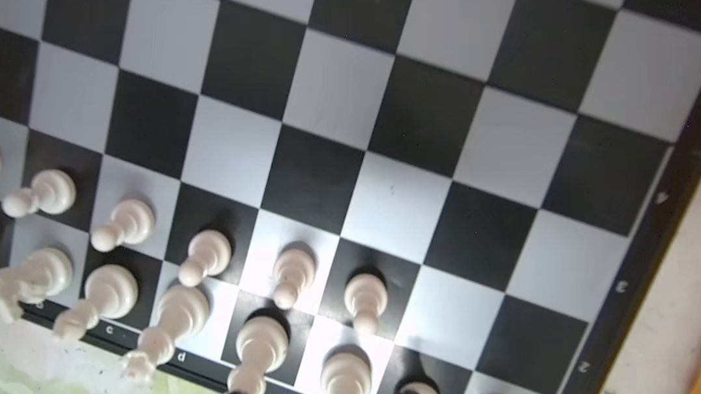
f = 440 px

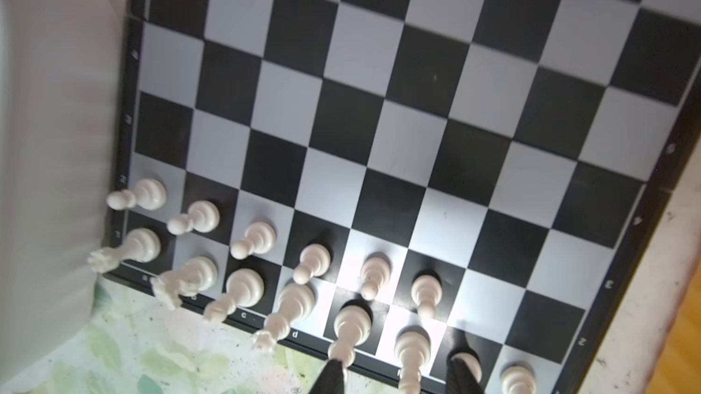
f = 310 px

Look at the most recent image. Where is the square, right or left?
right
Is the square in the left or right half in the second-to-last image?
right
